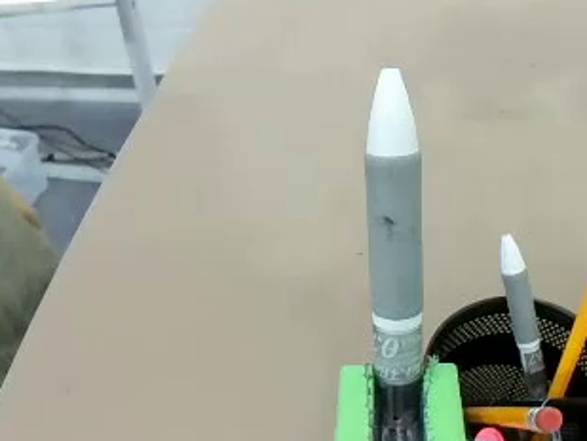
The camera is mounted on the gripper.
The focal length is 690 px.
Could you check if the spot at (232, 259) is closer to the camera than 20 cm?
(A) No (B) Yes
A
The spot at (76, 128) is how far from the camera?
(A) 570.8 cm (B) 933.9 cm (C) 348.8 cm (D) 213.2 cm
D
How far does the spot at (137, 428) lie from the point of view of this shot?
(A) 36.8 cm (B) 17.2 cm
A
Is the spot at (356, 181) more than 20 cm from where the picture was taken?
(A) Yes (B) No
A
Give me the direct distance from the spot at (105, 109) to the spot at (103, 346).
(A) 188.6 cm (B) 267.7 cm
A
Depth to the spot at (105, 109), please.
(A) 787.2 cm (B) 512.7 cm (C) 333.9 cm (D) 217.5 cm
D
